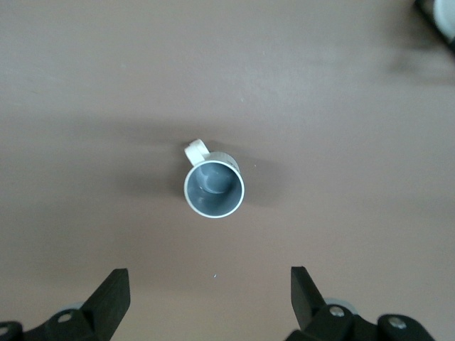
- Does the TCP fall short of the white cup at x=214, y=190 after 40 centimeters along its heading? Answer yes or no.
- No.
